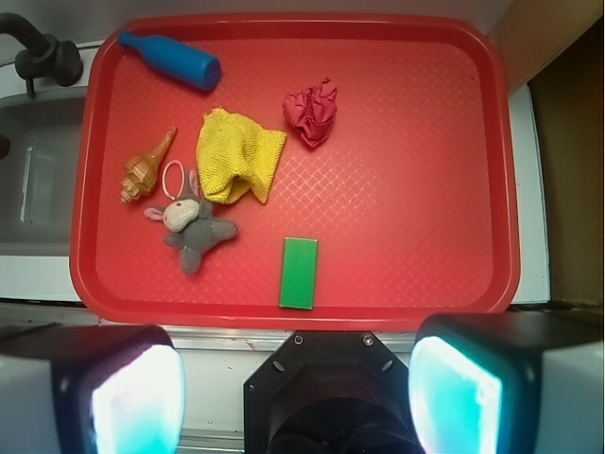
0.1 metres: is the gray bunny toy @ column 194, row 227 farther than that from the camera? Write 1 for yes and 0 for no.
1
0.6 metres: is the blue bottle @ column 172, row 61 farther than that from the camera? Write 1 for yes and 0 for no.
0
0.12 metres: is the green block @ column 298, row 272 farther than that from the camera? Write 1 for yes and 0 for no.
1
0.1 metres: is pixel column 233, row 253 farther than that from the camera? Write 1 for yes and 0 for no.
1
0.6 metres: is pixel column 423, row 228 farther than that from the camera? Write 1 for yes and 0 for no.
0
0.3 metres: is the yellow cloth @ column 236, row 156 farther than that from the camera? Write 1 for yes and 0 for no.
0
